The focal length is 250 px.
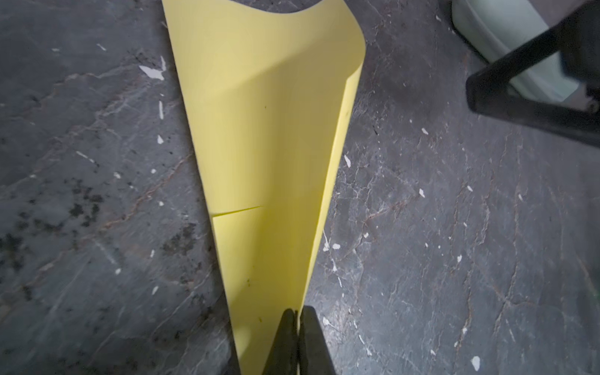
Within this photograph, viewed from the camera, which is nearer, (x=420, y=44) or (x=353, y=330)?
(x=353, y=330)

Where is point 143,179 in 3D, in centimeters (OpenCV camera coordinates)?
(-6.0, -0.3, 9.6)

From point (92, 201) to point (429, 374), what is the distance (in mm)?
170

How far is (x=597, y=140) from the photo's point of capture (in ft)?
0.355

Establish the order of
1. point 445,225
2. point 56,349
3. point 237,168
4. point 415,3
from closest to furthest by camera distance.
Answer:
1. point 56,349
2. point 237,168
3. point 445,225
4. point 415,3

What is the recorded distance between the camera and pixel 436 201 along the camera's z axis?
0.175 metres

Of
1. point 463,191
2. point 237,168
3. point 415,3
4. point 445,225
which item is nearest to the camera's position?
point 237,168

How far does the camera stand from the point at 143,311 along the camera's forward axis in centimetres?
8.6

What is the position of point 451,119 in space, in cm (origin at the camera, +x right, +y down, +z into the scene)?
(13.1, -5.5, 21.6)

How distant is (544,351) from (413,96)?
0.199 metres

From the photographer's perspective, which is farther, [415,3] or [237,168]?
[415,3]

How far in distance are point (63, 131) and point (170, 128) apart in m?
0.035

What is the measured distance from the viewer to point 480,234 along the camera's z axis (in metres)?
0.188

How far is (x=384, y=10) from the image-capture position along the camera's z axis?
0.705ft

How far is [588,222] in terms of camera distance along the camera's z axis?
0.966 feet

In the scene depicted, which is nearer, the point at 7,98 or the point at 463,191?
the point at 7,98

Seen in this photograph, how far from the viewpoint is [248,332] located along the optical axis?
0.318 feet

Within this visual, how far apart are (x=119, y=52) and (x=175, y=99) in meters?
0.028

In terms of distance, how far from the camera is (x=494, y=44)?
0.871 feet

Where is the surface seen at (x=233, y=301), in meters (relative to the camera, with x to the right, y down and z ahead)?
(-0.026, 0.041, 0.098)

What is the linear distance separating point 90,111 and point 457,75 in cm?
29.1

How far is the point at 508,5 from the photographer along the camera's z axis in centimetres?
26.0
